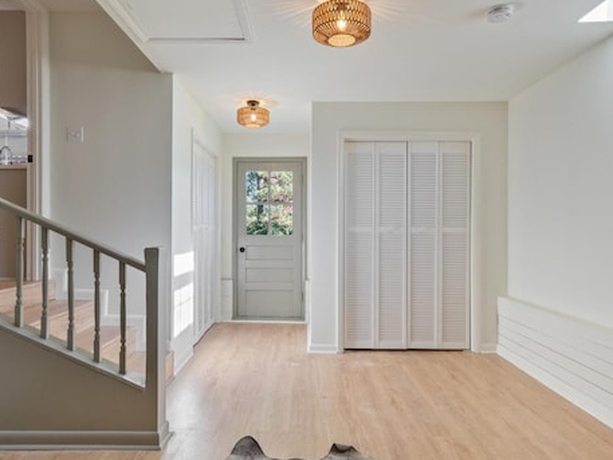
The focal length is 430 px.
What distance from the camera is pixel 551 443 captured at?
235 cm

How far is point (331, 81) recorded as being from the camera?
3.59 metres

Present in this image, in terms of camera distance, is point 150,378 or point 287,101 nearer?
point 150,378

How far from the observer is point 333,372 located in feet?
11.7

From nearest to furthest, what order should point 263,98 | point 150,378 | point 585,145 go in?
point 150,378 < point 585,145 < point 263,98

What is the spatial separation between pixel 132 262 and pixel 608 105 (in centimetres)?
303

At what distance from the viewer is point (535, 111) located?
360 centimetres

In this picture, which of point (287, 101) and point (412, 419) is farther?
point (287, 101)

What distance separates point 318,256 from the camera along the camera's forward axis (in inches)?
163

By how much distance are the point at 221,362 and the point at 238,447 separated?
167 cm

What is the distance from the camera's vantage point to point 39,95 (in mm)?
3457

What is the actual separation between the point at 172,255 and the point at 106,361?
124cm

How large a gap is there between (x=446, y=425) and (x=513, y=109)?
2927 millimetres

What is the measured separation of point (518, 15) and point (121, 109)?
290 cm

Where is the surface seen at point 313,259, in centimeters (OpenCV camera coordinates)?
(7, 28, 414)

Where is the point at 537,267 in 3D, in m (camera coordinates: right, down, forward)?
(1.93, 0.31, 3.58)

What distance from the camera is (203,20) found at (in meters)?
2.57

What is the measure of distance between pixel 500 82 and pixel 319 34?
6.67 feet

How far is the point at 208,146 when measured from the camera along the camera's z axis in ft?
15.8

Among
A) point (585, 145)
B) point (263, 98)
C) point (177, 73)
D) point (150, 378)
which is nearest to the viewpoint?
point (150, 378)

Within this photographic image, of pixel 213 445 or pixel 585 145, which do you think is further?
pixel 585 145

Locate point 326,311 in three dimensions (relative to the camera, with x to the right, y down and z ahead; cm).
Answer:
(20, 79, 416)

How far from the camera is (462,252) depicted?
164 inches
